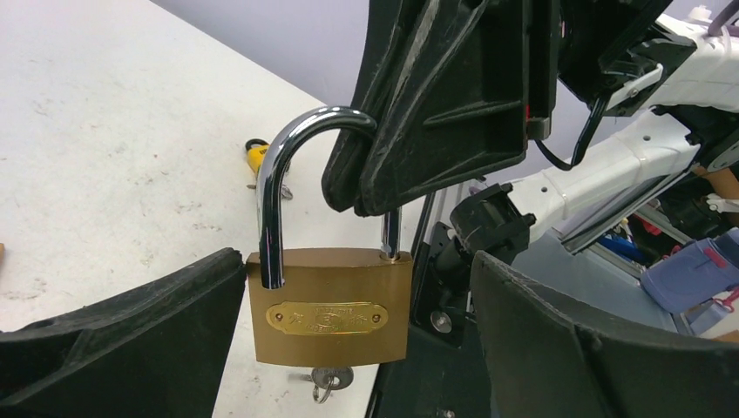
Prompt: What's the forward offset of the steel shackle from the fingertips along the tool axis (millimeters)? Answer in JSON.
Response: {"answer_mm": 17}

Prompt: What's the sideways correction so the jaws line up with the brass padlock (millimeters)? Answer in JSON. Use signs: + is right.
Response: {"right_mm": -8}

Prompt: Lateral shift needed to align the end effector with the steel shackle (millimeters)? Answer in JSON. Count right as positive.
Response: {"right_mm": -8}

